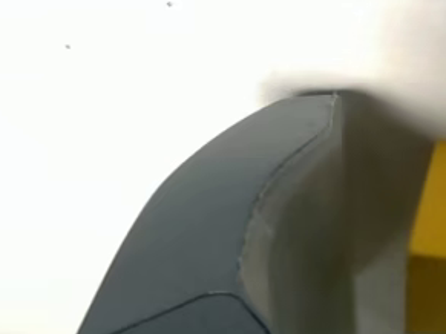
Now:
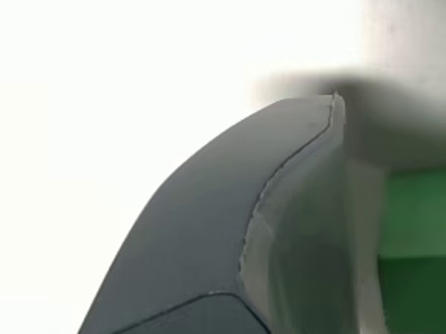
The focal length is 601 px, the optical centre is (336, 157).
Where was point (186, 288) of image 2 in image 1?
on the gripper
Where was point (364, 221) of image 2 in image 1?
out of view
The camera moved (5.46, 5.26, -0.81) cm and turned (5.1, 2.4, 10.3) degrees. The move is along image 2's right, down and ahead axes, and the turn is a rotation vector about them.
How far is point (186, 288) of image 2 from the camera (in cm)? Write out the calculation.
In image 1: it moves with the camera, so can't triangulate
Estimated depth ≈ 7.6 cm
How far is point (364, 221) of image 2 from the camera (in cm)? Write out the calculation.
In image 1: out of view, so can't triangulate
Estimated depth ≈ 17.3 cm
